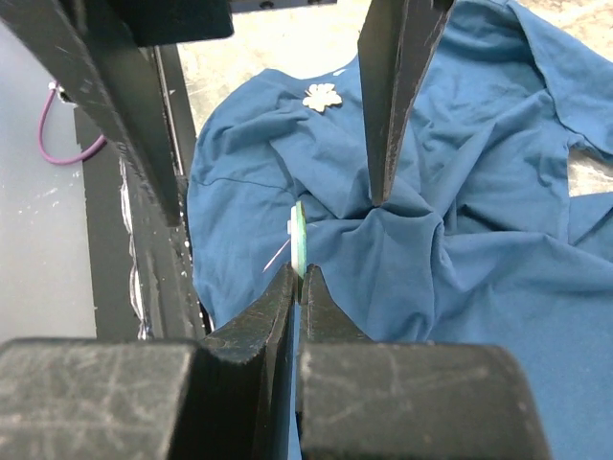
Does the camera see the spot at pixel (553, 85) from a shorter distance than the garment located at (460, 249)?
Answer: No
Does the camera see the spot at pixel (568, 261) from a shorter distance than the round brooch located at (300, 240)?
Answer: No
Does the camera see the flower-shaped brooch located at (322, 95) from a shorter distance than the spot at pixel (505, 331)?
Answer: No
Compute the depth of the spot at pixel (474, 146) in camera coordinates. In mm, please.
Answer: 341
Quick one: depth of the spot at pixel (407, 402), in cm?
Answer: 3.0
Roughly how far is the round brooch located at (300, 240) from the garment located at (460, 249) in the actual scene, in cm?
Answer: 18.3
